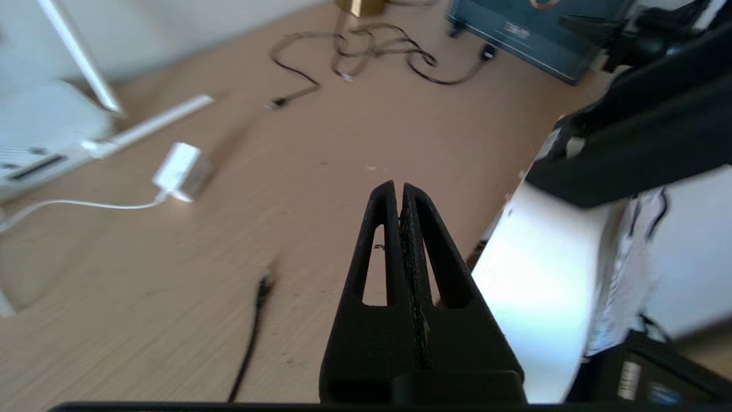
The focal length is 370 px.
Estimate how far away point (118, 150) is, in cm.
48.6
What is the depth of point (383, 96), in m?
0.66
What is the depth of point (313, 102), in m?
0.62
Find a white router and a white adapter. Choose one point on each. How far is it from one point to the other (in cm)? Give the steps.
White router: pixel (57, 127), depth ≈ 45.2 cm
White adapter: pixel (184, 172), depth ≈ 43.8 cm
Offset in the image plane ≈ 17.3 cm
Depth offset = 45.2 - 43.8 = 1.4 cm
Total distance = √(offset in the image plane² + depth offset²) = √(17.3² + 1.4²) = 17.4 cm
